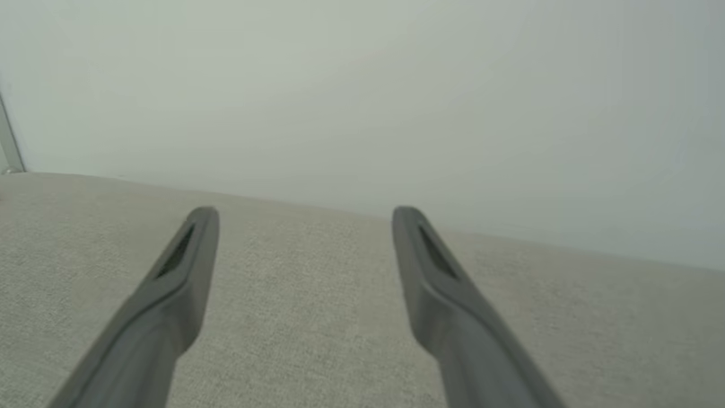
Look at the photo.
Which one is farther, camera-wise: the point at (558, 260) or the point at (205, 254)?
point at (558, 260)
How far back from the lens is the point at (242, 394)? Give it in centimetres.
25.1
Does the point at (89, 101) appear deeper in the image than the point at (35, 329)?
Yes
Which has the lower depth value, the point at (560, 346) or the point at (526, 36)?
point at (560, 346)
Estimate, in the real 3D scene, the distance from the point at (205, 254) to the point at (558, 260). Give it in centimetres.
38.9
